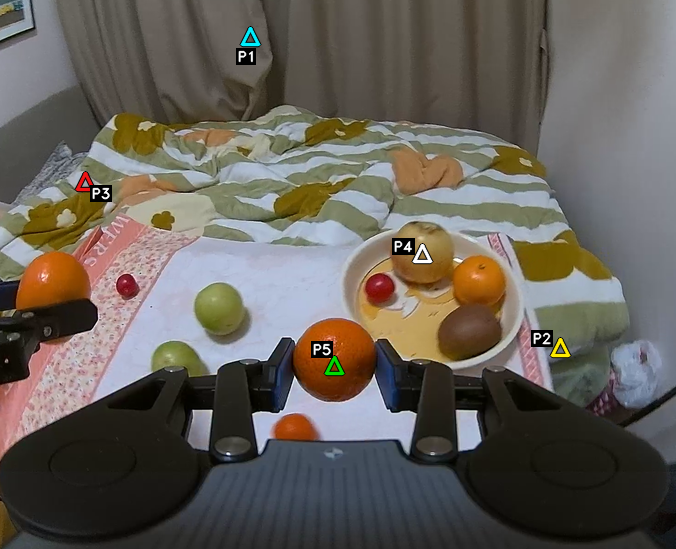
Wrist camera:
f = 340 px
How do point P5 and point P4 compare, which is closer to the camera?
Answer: Point P5
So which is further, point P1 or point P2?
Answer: Point P1
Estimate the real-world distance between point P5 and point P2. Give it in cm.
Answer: 52.5 cm
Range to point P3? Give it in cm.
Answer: 94.2 cm
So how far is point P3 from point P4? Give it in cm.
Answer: 118.0 cm
